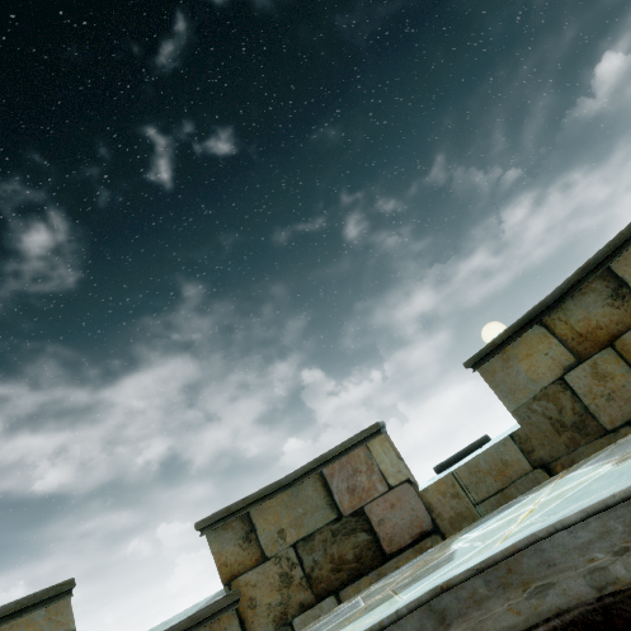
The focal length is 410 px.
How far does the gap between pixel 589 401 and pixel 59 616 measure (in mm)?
5333

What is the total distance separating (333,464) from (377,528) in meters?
0.85

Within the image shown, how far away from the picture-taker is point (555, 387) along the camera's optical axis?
3968 mm

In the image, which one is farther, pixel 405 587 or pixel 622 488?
pixel 405 587

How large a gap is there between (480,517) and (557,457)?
1.00 metres

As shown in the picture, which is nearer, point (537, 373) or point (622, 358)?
point (622, 358)

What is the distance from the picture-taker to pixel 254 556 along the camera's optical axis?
168 inches

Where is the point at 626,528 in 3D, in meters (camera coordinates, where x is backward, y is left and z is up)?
(-1.42, -1.15, -0.79)

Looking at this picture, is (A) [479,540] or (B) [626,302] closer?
(A) [479,540]

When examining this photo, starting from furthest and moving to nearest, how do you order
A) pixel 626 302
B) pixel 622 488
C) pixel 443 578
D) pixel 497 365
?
pixel 497 365 → pixel 626 302 → pixel 443 578 → pixel 622 488

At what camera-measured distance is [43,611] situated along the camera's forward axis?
11.8 ft

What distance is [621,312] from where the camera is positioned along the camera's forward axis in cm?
364

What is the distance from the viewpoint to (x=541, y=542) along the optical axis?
5.28 feet

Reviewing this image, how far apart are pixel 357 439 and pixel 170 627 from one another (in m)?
2.62

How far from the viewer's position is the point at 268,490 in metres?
4.62

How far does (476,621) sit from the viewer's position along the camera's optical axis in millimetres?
1595

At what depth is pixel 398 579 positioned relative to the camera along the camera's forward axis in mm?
3277

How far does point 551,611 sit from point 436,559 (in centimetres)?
185

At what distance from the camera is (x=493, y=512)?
3982 millimetres

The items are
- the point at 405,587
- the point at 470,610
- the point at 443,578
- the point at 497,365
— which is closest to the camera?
the point at 470,610

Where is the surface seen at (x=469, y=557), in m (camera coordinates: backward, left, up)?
(-2.32, -0.92, -1.46)

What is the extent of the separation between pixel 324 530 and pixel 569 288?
3614 mm

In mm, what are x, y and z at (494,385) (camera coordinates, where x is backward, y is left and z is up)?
(-4350, -1964, -783)
